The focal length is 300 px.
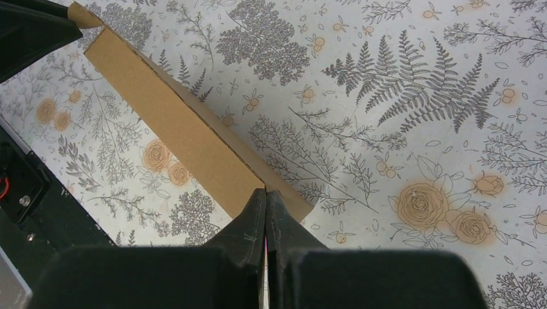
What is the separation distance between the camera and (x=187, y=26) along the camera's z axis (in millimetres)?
386

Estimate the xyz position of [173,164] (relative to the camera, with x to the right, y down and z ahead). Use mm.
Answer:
(-117, 11, 350)

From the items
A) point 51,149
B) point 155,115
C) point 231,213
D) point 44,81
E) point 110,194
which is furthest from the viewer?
point 44,81

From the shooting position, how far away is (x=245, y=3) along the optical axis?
1.204 ft

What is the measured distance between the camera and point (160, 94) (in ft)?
0.680

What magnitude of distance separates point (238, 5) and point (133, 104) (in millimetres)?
220

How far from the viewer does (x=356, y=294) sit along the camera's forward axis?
3.1cm

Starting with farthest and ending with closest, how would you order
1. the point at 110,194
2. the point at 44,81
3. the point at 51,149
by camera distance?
the point at 44,81, the point at 51,149, the point at 110,194

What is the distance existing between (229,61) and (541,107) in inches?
12.02

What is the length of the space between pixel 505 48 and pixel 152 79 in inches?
12.04

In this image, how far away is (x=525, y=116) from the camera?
0.259 m

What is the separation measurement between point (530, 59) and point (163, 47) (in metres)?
0.394

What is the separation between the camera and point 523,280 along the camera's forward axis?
0.777ft

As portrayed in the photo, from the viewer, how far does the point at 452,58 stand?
0.938 feet

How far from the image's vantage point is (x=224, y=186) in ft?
0.591

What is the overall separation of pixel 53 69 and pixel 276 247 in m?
0.518

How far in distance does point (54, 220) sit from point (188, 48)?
28.2 cm

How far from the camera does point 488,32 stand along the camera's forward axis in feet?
0.924

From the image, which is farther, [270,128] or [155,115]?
[270,128]

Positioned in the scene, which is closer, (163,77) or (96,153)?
(163,77)

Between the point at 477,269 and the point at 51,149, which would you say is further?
the point at 51,149

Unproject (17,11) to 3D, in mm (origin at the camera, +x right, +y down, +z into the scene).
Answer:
(-172, -96, 198)

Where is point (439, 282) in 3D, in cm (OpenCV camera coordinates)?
(1.7, 1.3, 3.1)
